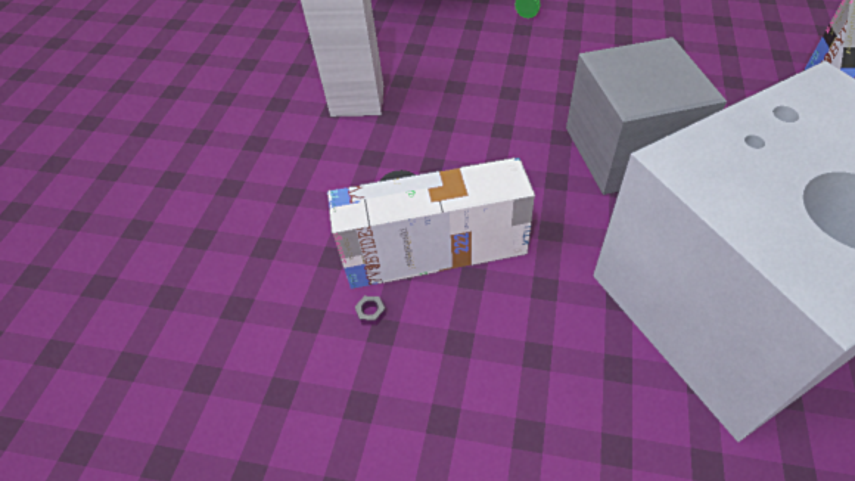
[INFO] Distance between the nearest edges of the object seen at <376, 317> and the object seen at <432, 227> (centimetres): 0.7
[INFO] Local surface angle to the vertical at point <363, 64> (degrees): 0
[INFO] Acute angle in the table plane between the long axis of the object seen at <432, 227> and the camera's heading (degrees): 84
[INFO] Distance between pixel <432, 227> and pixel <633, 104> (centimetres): 9.2
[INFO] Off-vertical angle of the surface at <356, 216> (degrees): 90
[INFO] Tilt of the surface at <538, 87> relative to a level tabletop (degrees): 0
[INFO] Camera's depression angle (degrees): 53
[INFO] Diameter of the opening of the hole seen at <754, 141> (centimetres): 0.6
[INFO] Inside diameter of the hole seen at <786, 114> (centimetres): 0.8
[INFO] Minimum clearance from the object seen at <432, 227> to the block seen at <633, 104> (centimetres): 4.2
